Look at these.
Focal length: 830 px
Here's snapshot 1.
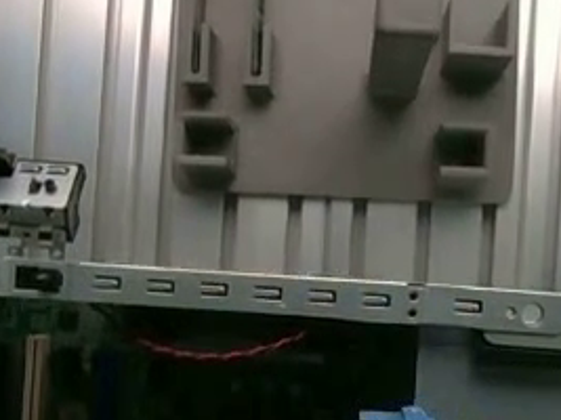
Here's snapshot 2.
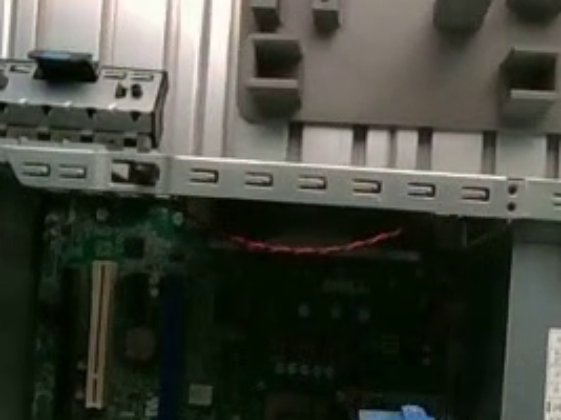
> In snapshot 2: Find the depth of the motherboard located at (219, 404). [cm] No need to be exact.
The motherboard located at (219, 404) sits about 49 cm away.
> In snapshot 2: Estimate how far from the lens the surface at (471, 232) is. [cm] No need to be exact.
42 cm or so.
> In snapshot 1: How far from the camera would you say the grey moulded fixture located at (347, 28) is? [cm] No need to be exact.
It's roughly 52 cm from the lens.
